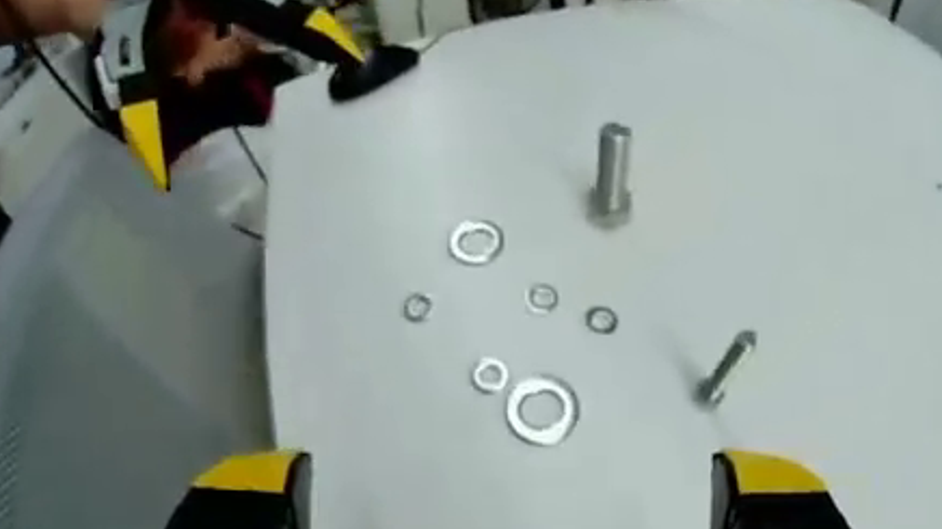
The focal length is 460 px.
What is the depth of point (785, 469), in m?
0.073
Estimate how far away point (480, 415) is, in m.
0.216
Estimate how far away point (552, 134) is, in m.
0.359
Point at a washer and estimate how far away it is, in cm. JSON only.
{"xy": [543, 437], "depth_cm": 20.5}
